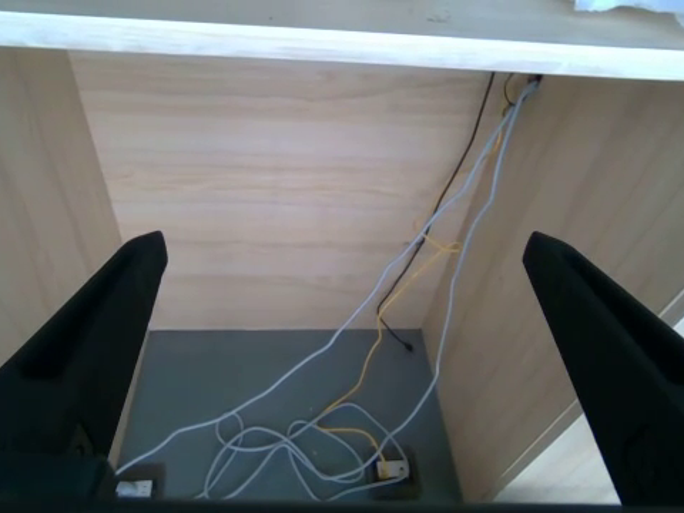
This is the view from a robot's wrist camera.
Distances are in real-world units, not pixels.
| range the spot at pixel (339, 181) to the spot at pixel (522, 188) | 13.8 inches |
| 3D dist the spot at pixel (224, 376) to the spot at pixel (462, 242) | 26.8 inches |
| sensor-to-spot at pixel (462, 242) distance | 44.3 inches |
| estimated depth of the spot at pixel (522, 188) | 35.1 inches |
